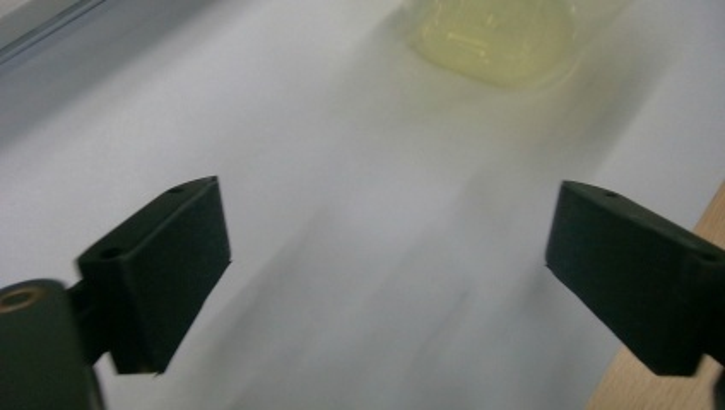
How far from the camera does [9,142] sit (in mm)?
144

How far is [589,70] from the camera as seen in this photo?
15.5 cm

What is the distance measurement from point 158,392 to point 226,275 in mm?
38

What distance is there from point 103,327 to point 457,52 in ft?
0.509

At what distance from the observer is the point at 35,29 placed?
0.157 metres

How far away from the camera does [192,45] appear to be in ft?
0.533

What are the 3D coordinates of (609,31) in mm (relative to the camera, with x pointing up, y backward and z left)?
(77, -162, -109)

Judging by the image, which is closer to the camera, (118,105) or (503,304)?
(503,304)

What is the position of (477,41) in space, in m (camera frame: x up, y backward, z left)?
(0.071, -0.161, -0.050)

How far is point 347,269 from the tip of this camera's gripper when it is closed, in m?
0.027

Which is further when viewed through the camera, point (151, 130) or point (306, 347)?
point (151, 130)

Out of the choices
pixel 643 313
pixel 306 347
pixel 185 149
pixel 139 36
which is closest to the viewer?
pixel 643 313

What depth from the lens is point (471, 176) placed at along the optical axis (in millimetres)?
137

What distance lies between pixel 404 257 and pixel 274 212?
48 mm

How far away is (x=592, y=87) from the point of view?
15.2cm

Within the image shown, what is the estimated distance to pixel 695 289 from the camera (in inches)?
2.36

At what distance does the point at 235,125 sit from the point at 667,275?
0.456 ft

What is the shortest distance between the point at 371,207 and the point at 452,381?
6.1cm

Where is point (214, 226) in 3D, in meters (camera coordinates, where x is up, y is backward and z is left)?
(-0.005, -0.090, 0.036)

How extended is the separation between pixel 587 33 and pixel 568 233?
0.398 ft

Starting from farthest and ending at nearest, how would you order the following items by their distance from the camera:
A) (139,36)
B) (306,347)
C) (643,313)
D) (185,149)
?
(139,36) → (185,149) → (306,347) → (643,313)

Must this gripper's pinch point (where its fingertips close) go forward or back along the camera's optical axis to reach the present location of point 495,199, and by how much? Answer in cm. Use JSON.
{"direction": "forward", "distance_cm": 2.2}

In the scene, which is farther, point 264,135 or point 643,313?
point 264,135

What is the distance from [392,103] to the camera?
0.491 ft

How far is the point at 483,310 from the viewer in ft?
0.388

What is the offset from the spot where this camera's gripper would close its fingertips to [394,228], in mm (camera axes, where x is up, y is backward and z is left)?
(-6, -18, -1)

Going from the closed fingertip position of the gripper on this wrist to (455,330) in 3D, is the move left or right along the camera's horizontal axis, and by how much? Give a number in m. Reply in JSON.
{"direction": "right", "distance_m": 0.019}
